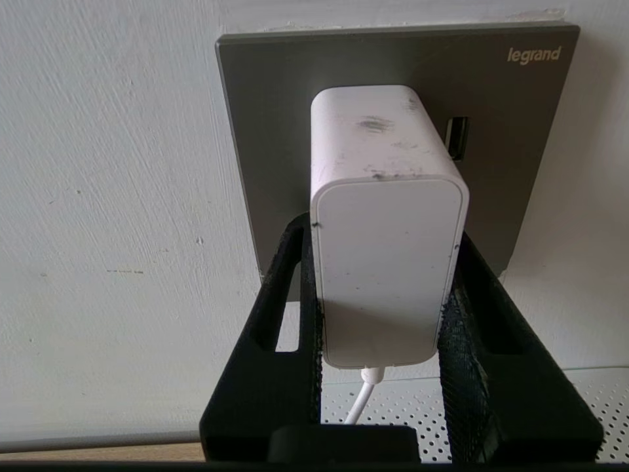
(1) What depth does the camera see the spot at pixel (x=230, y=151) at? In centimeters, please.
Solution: 13.6 cm
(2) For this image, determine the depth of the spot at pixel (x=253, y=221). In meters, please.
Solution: 0.138 m
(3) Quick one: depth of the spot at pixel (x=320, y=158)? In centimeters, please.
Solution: 9.0 cm
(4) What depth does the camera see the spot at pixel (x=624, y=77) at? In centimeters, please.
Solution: 11.6 cm
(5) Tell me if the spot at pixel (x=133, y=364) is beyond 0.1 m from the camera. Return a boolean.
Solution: true
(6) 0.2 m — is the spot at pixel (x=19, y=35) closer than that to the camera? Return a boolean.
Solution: true
